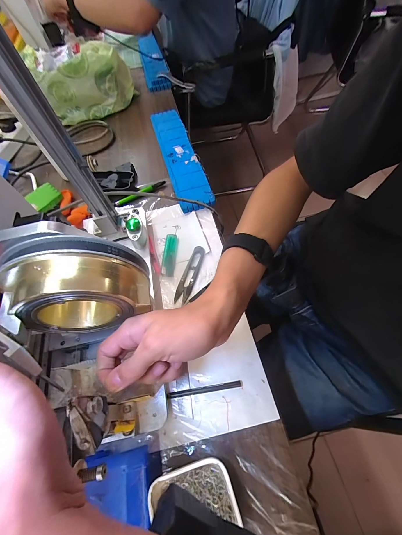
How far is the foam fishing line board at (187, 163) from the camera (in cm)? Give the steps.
Edge pixels: (164, 111), (202, 203)
Physical size ≈ 22.6 cm
Apparent size = √((202 - 164)² + (203 - 111)²) = 100 px
Focal length ≈ 230 px
Depth = focal length × physical size / apparent size = 230 × 22.6 / 100 = 52.0 cm
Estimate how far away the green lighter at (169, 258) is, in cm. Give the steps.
Edge pixels: (172, 234), (166, 276)
Physical size ≈ 7.3 cm
Apparent size = √((172 - 166)² + (276 - 234)²) = 42 px
Depth = focal length × physical size / apparent size = 230 × 7.3 / 42 = 40.0 cm
